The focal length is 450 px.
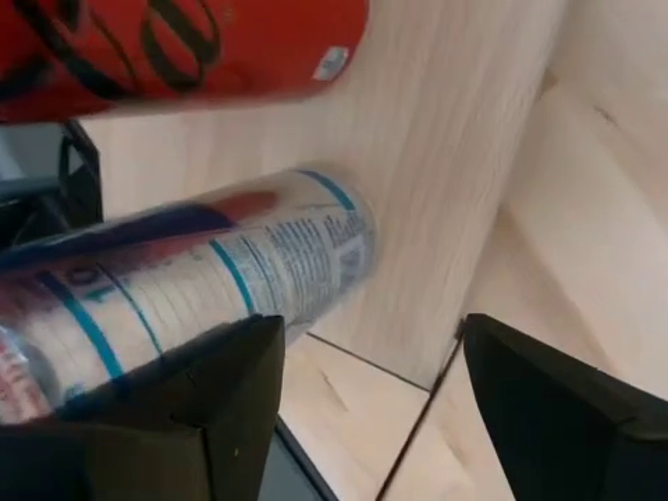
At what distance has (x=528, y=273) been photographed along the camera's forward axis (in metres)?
0.19

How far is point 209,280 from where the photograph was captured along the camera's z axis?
0.11 meters

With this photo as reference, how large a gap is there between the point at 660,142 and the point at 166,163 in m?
0.21

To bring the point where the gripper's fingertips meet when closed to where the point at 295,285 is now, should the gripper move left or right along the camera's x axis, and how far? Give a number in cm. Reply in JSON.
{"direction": "left", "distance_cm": 2.2}

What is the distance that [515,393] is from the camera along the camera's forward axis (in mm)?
81

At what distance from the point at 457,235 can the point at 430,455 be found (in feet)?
0.48

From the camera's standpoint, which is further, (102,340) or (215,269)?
(215,269)

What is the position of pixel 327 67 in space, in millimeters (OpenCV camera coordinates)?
(-2, -57, 140)

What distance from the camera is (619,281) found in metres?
0.17

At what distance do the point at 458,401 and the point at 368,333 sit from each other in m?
0.07

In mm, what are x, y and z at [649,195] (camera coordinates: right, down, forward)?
(111, -19, 157)

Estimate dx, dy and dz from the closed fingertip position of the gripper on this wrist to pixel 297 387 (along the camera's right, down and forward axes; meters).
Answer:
(-0.035, 0.067, 0.173)

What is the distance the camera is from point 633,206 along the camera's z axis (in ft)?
0.53

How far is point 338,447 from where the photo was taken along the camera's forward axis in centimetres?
28.0

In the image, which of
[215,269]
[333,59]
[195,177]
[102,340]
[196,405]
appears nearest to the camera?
[196,405]

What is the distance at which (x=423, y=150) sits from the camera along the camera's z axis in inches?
6.02

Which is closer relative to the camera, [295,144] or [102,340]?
[102,340]

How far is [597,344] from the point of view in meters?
0.18

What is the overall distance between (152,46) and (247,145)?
110 millimetres

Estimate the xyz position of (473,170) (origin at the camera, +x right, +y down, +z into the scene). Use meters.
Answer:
(0.046, -0.026, 0.147)

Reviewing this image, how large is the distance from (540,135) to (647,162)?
3.6cm

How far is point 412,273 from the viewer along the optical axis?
171mm

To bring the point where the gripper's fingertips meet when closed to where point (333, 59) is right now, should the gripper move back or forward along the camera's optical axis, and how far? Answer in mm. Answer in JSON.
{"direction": "forward", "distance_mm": 31}

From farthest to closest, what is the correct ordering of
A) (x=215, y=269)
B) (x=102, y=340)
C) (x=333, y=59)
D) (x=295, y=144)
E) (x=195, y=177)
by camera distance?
(x=195, y=177) > (x=295, y=144) > (x=333, y=59) > (x=215, y=269) > (x=102, y=340)

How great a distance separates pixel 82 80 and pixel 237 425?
0.06 meters

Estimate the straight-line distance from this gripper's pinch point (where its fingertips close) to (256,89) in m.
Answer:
0.07

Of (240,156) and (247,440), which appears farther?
(240,156)
